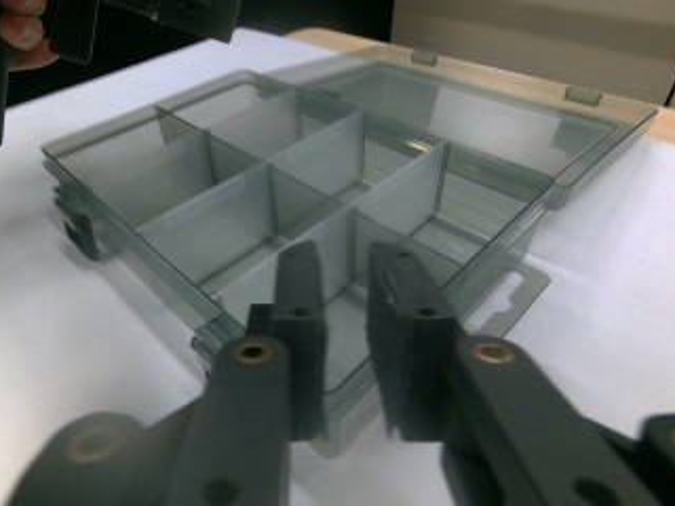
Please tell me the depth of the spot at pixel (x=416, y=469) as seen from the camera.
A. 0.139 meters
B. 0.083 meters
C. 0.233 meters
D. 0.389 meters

A. 0.139 meters

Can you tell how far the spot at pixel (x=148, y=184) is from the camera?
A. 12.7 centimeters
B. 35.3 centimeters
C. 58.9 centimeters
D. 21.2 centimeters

D. 21.2 centimeters

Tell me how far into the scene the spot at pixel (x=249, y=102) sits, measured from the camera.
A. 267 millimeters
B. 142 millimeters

A. 267 millimeters

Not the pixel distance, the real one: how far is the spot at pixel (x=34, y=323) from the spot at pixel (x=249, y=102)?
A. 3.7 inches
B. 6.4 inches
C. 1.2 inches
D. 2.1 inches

B. 6.4 inches

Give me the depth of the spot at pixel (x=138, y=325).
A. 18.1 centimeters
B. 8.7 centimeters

A. 18.1 centimeters

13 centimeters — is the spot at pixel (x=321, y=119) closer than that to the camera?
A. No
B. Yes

A. No

